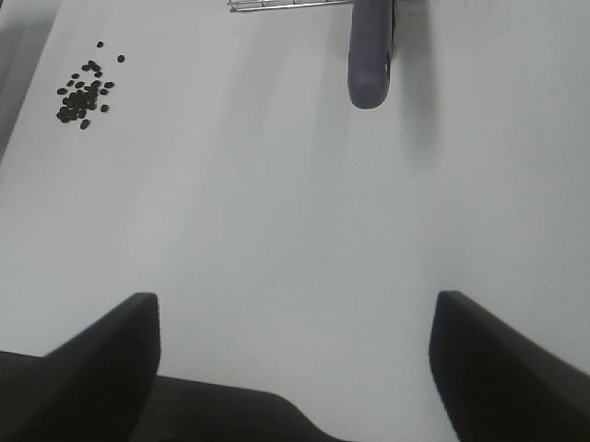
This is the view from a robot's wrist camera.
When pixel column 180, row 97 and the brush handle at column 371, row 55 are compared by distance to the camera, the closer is the brush handle at column 371, row 55.
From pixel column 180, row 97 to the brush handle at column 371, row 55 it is 0.264 meters.
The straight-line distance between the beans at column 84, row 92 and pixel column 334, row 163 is 0.312 meters.
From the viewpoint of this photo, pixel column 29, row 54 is 0.579 meters away.
